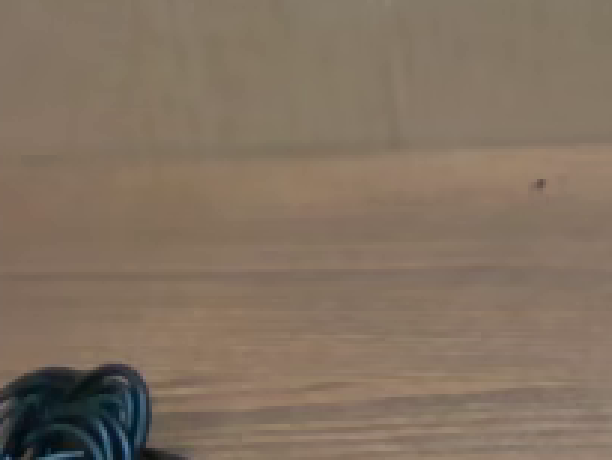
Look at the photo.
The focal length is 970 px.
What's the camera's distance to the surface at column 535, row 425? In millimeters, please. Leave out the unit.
386
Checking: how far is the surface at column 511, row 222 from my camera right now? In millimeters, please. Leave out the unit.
538
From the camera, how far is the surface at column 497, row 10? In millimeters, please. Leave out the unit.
592
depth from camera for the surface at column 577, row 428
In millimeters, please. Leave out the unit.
379
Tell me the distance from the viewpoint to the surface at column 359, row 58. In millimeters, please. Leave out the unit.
639
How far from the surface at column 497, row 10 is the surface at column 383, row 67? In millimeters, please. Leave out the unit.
86
